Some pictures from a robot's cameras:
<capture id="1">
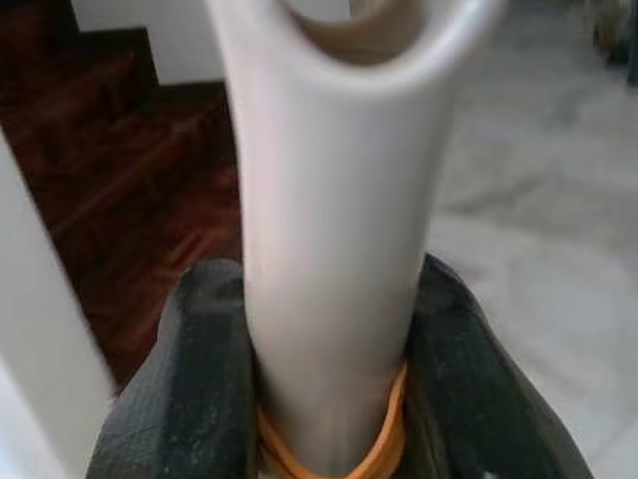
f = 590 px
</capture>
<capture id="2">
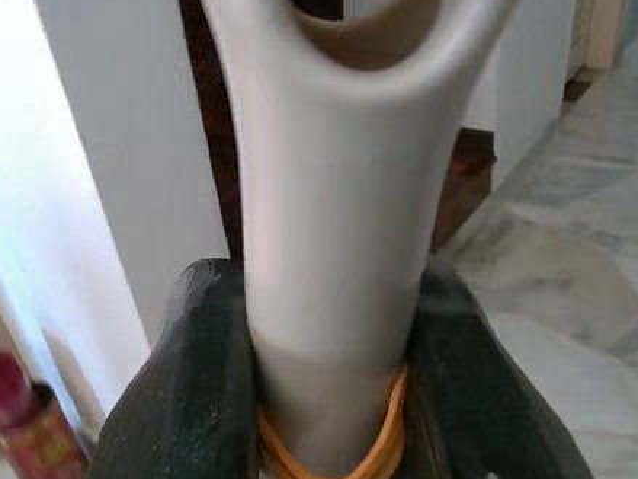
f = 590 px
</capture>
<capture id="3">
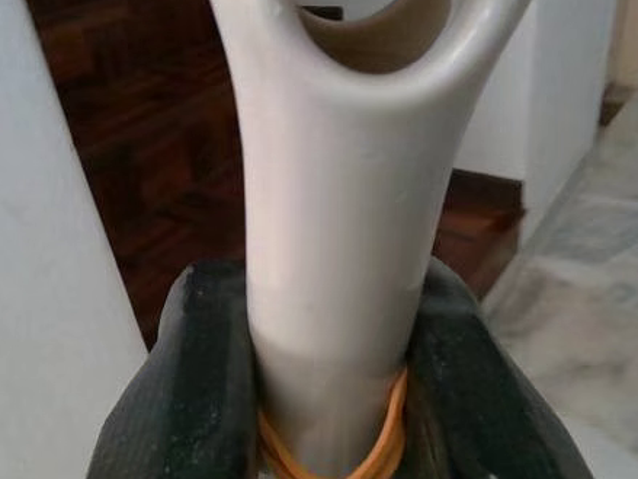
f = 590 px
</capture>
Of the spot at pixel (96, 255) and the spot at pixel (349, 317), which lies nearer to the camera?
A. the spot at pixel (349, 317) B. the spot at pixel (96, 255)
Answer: A. the spot at pixel (349, 317)
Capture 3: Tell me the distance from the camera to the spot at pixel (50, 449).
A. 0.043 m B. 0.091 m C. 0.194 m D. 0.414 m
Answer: D. 0.414 m
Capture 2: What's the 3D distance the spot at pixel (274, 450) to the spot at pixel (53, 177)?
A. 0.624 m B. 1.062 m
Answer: A. 0.624 m
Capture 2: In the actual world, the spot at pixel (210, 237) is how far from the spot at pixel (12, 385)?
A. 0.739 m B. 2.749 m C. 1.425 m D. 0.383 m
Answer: D. 0.383 m
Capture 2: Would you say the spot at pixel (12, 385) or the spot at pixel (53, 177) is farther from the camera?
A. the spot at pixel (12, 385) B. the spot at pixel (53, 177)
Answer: A. the spot at pixel (12, 385)
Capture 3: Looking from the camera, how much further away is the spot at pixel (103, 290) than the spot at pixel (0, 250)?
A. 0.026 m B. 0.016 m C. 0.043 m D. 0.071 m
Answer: D. 0.071 m
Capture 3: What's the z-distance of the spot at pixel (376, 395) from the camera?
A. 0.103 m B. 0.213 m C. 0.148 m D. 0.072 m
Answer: D. 0.072 m
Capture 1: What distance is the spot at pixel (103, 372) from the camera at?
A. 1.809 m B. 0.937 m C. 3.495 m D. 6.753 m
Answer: B. 0.937 m
